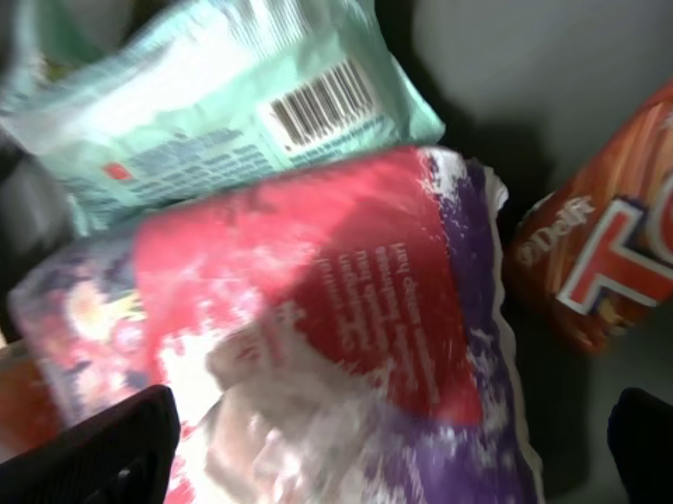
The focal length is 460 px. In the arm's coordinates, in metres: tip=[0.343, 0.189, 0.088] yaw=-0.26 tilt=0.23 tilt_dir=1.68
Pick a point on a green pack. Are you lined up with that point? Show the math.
Green pack: at (254, 88)
Where the gripper would land: (389, 386)
Error right in the picture ≈ -0.034 m
Error up in the picture ≈ 0.067 m
Picture right, in the arm's axes = (cos(yaw), sin(yaw)) = (cos(-0.26), sin(-0.26)) = (0.966, -0.257)
Picture up, in the arm's axes = (-sin(yaw), cos(yaw)) = (0.257, 0.966)
Move = error right × picture right + error up × picture up = -0.034 × (0.966, -0.257) + 0.067 × (0.257, 0.966) = (-0.016, 0.073) m
Target = tip + move = (0.343, 0.189) + (-0.016, 0.073) = (0.327, 0.262) m
Length of the move = √((-0.016)² + 0.073²) = 0.075 m
Lined up (within 0.02 m)? 0.075 ≥ 0.02, so no
